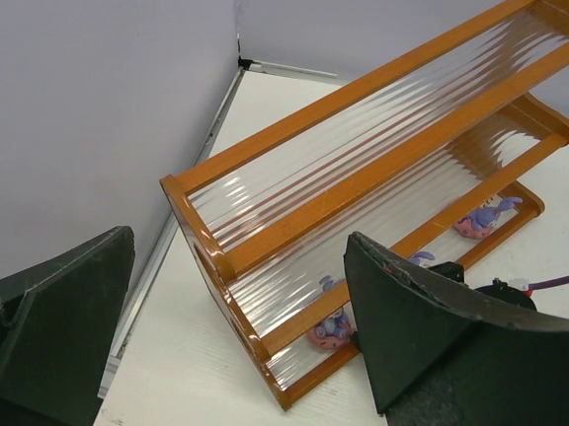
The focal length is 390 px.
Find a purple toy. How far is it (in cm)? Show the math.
Location: (477, 224)
Endpoints: (462, 235), (518, 198)
Span in pixels = √((518 - 462)² + (235 - 198)²) = 67 px
True span ≈ 9.2 cm
Distance from the camera = focal length · true span / span in pixels = 390 · 9.2 / 67 = 53.6 cm
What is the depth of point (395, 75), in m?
0.39
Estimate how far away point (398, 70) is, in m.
0.39
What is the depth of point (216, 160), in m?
0.34
